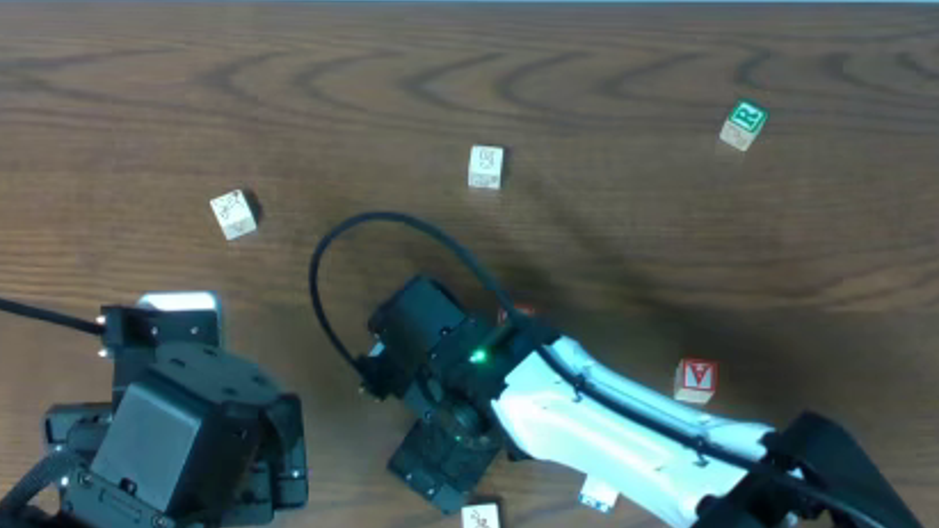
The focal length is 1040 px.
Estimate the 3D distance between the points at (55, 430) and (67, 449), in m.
0.012
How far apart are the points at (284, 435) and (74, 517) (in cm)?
15.9
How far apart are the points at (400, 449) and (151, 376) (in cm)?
40.9
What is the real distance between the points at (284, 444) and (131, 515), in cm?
15.6
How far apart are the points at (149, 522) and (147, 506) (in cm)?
0.7
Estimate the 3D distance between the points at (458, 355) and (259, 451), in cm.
18.1
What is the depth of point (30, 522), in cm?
41.9
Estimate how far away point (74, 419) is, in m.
0.564
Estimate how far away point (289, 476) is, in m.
0.590
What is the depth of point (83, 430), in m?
0.545
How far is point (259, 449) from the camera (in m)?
0.560
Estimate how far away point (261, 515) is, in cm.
57.4
